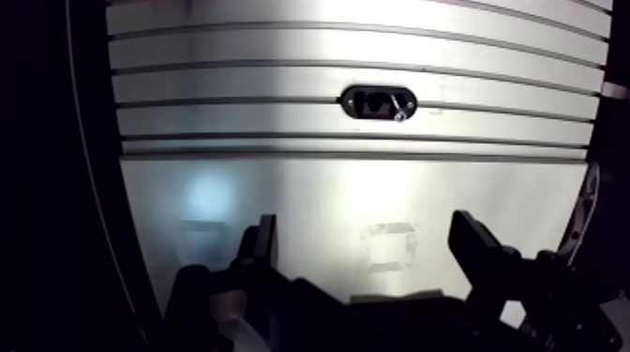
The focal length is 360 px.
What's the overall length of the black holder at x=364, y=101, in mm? 111 mm
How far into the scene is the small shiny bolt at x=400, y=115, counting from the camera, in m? 0.461 m
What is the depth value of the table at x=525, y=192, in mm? 527 mm
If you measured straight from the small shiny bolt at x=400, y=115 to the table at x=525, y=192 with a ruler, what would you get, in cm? 28.0 cm
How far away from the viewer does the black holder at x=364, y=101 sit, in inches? 18.0 in
